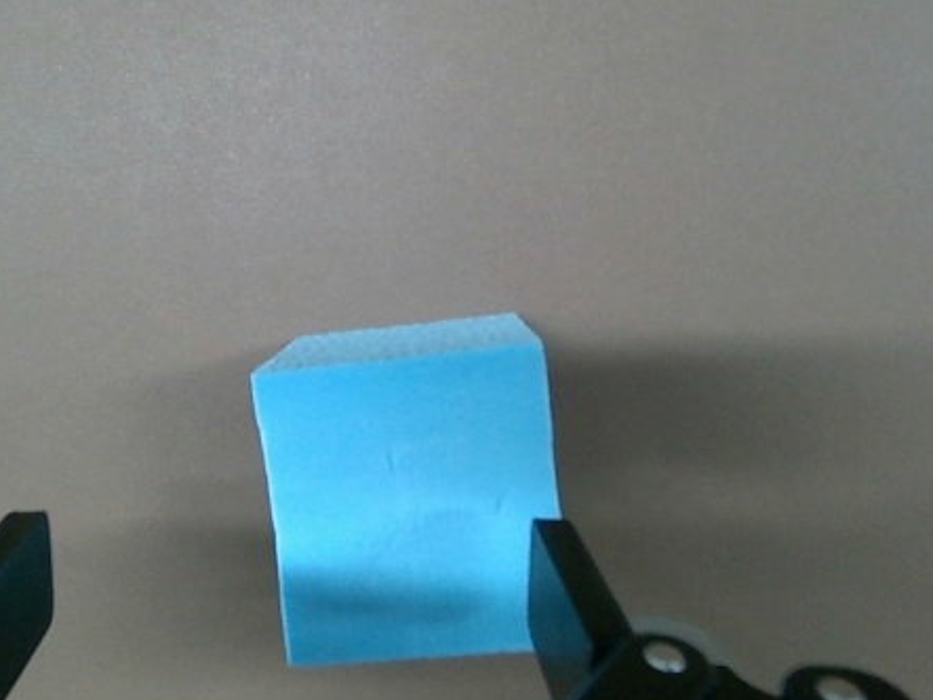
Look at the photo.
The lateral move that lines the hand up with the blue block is 0.022 m right.
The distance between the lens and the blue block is 0.158 m.
